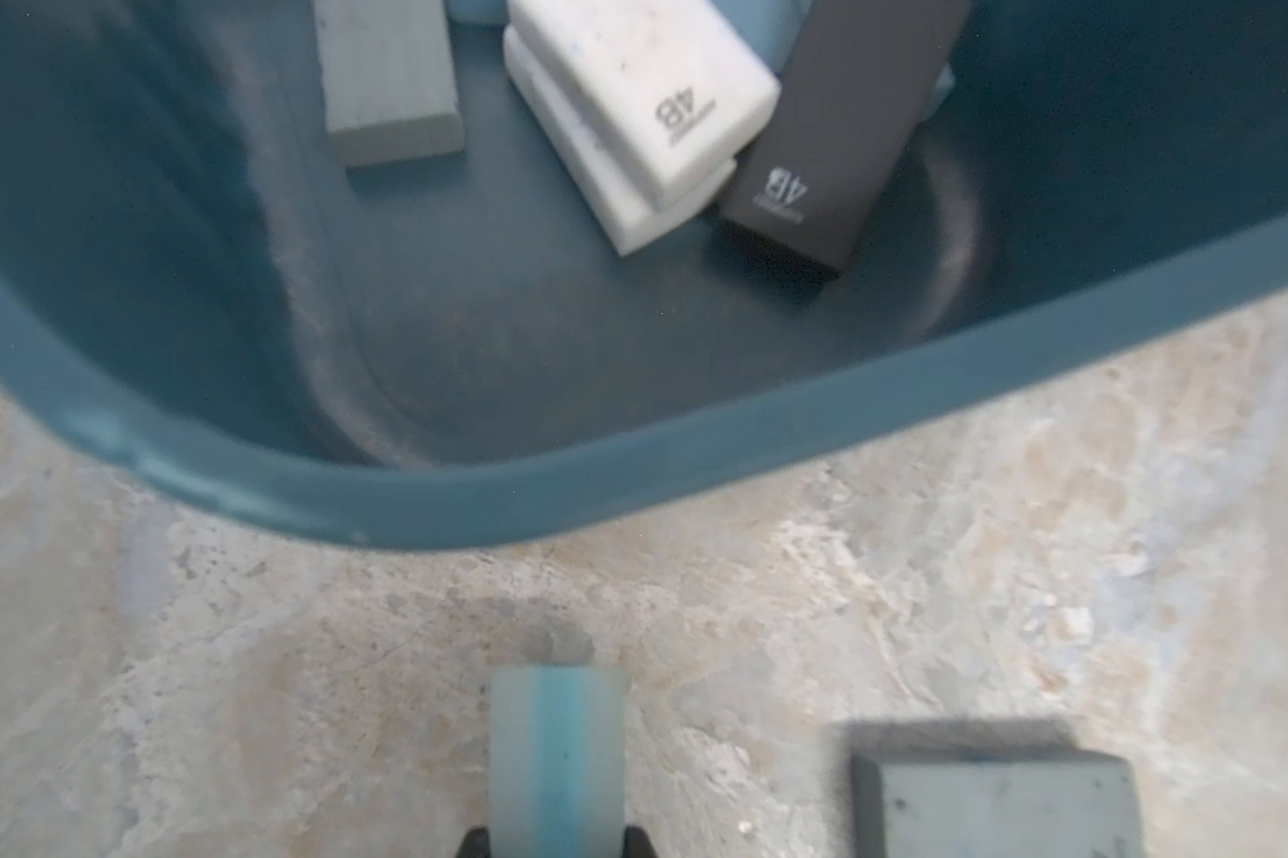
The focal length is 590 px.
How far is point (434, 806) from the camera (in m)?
0.105
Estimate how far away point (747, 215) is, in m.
0.107
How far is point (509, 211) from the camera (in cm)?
11.6
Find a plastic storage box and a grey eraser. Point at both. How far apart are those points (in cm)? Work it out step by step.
Plastic storage box: pixel (373, 357), depth ≈ 11.1 cm
Grey eraser: pixel (1005, 843), depth ≈ 9.8 cm
Offset in the image plane ≈ 13.4 cm
Depth offset = 11.1 − 9.8 = 1.3 cm
Straight-line distance = √(offset in the image plane² + depth offset²) = √(13.4² + 1.3²) = 13.5 cm
